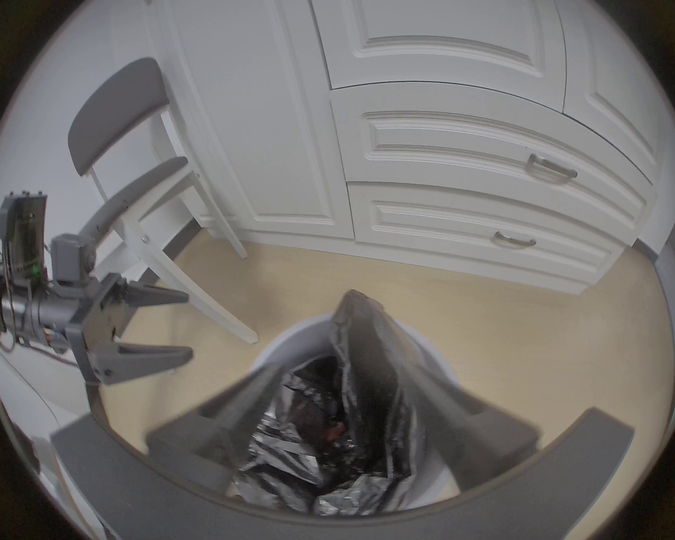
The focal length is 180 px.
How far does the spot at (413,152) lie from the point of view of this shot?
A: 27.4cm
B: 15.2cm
A
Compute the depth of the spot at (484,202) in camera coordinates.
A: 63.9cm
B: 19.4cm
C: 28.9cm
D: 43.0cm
C
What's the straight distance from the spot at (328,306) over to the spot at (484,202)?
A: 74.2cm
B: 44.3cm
B
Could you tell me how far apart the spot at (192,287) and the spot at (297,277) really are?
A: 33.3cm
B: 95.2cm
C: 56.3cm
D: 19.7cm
A
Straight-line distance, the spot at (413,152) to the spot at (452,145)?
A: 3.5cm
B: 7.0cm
B
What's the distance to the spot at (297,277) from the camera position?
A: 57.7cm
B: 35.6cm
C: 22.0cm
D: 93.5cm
A
